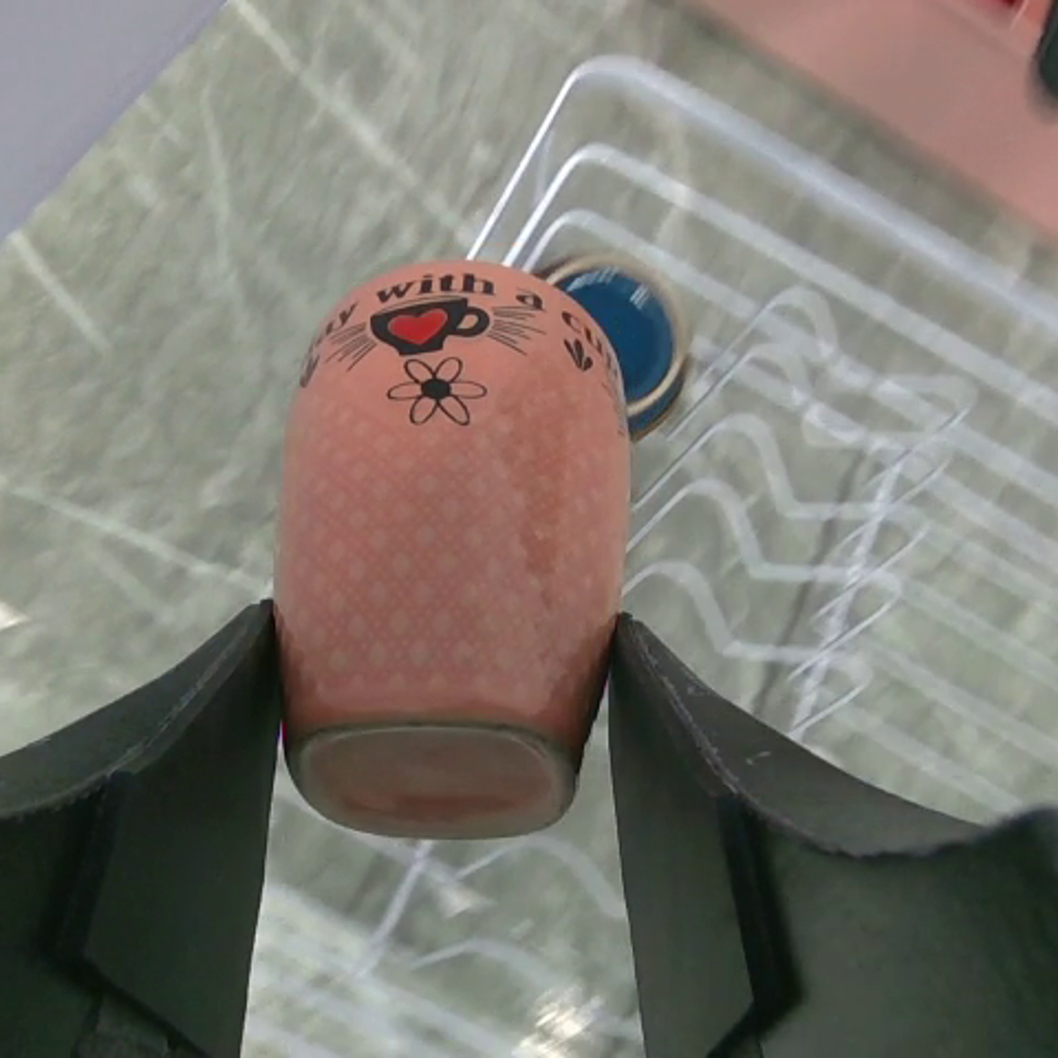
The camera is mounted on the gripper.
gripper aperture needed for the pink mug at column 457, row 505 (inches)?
2.2 in
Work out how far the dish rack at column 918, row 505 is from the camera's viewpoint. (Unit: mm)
391 mm
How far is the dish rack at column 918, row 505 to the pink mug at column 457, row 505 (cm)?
33.1 cm
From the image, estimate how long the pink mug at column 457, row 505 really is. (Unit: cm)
9.8 cm
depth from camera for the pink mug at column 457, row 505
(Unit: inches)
5.0 in
